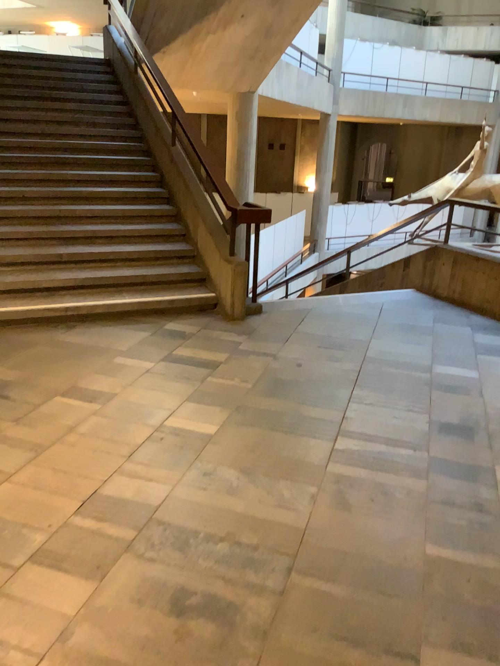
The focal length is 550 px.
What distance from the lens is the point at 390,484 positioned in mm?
2531

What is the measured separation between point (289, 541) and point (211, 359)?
6.12 ft

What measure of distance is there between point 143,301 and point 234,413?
1883mm

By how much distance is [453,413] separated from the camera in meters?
3.22

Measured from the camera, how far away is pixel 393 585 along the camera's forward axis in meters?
1.95

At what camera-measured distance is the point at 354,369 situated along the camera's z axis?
3814 millimetres

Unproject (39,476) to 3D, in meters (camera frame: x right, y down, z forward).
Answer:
(-0.93, 0.67, 2.47)

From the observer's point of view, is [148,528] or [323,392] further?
[323,392]

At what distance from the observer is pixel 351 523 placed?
88.9 inches

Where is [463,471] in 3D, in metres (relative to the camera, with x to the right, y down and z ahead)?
(1.02, 0.69, 2.65)

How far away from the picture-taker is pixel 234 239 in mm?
4703

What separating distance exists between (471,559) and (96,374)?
238cm

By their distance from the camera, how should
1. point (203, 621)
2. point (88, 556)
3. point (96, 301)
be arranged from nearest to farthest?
point (203, 621)
point (88, 556)
point (96, 301)

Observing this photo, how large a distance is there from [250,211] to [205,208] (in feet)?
1.89

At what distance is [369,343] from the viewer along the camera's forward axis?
170 inches

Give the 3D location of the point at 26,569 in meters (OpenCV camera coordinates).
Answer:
(-0.78, 0.85, 1.94)

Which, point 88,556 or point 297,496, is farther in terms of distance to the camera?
point 297,496

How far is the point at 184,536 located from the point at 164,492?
0.30 m

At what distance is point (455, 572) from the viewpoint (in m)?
2.02

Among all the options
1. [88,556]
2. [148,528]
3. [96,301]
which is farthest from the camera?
[96,301]

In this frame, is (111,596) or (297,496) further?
(297,496)

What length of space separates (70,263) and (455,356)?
129 inches

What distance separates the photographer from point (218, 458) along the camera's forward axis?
8.79ft
